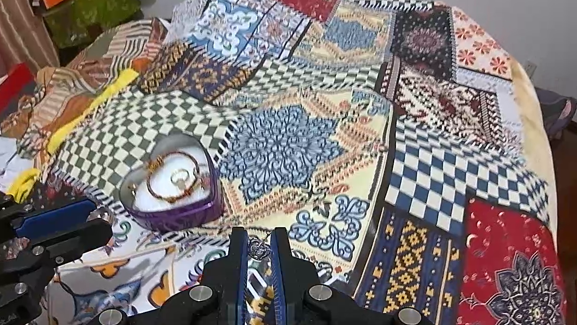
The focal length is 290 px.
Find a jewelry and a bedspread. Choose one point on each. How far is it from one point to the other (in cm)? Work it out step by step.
Jewelry: pixel (181, 182), depth ≈ 26.6 cm
Bedspread: pixel (380, 129), depth ≈ 26.5 cm
Difference in the image plane ≈ 20.1 cm
Depth difference = 26.6 - 26.5 = 0.1 cm
Total distance = √(difference in the image plane² + depth difference²) = √(20.1² + 0.1²) = 20.1 cm
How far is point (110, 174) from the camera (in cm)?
30.4
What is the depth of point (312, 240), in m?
0.20
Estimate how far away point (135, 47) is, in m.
0.90
